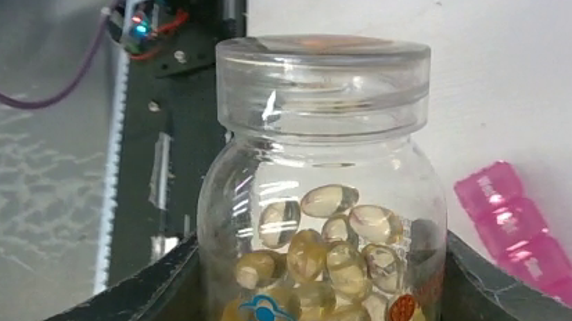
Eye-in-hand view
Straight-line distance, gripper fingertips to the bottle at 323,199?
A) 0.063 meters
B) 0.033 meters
A)
